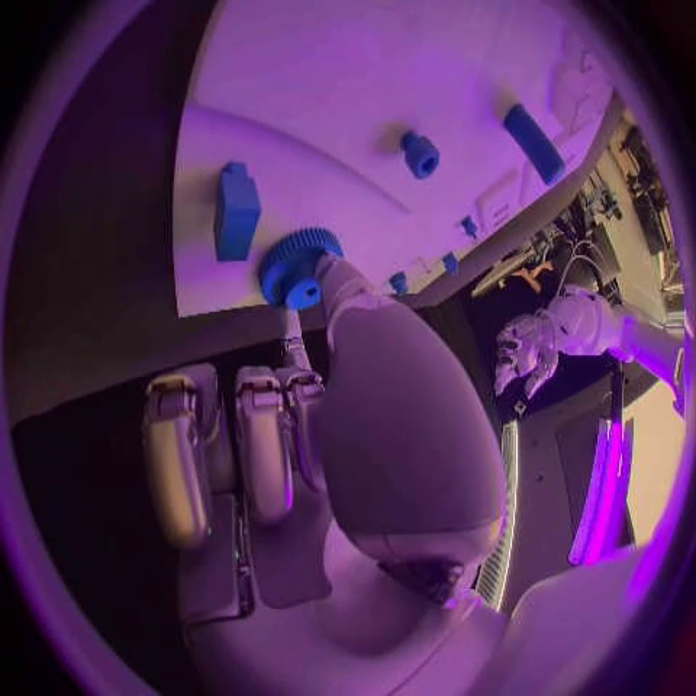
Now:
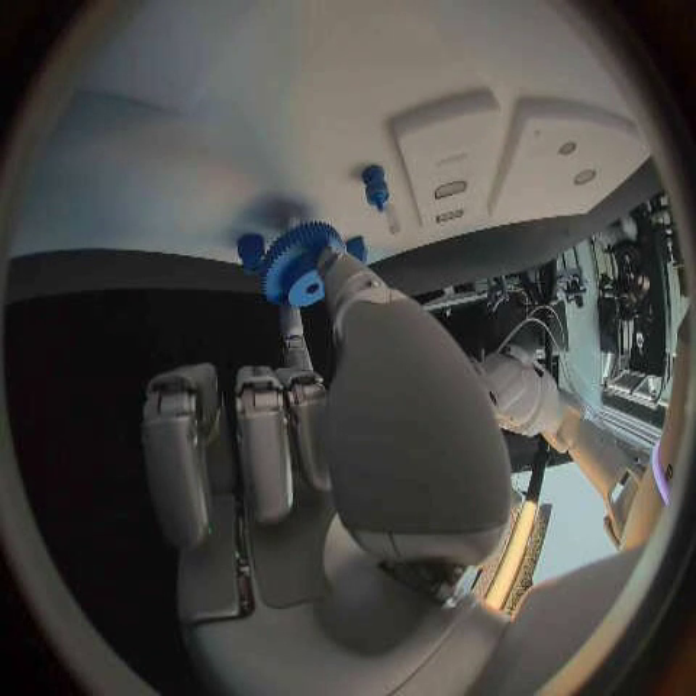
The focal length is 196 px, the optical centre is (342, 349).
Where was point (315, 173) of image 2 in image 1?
[441, 227]
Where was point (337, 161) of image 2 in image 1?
[452, 219]
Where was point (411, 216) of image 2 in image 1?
[478, 228]
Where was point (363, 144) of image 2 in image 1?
[463, 208]
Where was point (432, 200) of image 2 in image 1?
[491, 217]
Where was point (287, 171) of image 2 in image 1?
[431, 231]
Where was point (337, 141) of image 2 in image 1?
[454, 212]
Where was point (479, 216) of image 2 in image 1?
[515, 208]
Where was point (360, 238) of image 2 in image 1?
[450, 252]
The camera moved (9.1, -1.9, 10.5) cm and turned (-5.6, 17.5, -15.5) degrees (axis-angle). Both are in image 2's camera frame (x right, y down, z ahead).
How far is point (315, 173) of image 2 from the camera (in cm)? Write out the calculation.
Same point in image 1: (441, 227)
Lens distortion: too large to triangulate
Depth ≈ 9.3 cm
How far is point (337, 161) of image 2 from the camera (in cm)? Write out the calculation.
Same point in image 1: (452, 219)
Lens distortion: too large to triangulate
Depth ≈ 8.7 cm
